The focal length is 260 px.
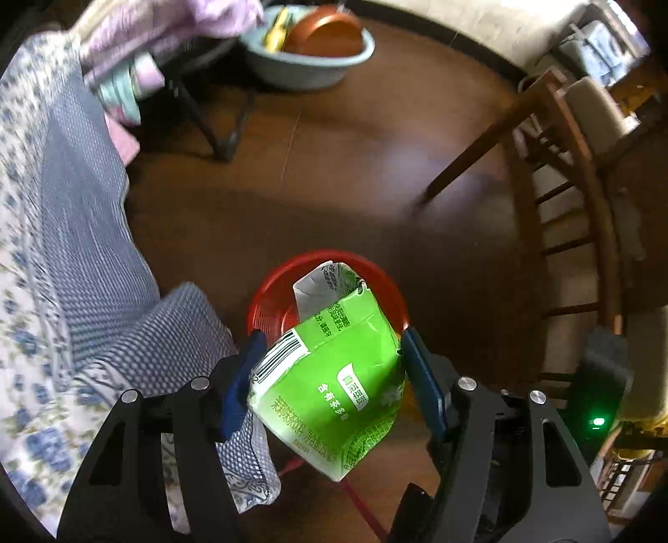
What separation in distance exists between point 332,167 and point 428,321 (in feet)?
1.343

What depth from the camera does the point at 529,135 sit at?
32.7 cm

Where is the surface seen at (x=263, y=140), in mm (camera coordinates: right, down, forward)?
(-171, -307, 548)

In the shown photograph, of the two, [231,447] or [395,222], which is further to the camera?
[395,222]

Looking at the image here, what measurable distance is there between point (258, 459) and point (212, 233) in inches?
16.67

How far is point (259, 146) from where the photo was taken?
1.781 ft

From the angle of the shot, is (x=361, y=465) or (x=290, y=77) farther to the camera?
(x=290, y=77)

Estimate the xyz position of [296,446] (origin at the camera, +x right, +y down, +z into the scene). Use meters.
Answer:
(-0.014, 0.065, 0.077)

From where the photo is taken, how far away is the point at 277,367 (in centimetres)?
7.6

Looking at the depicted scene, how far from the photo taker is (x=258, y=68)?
0.504 m

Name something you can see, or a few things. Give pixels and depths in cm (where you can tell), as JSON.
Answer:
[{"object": "brown pan", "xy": [317, 50], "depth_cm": 46.7}, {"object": "crumpled green drink carton", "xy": [330, 384], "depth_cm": 8.4}, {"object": "red plastic basket", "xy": [375, 268], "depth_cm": 33.3}, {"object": "wooden chair", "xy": [571, 176]}]

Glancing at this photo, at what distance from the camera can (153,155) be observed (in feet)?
1.600

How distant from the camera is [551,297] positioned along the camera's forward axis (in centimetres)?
23.4

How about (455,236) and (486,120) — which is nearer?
(455,236)

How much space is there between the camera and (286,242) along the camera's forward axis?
509mm

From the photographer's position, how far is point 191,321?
0.241 meters

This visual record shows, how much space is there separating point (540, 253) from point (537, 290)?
49 mm

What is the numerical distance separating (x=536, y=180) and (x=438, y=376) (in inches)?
14.57
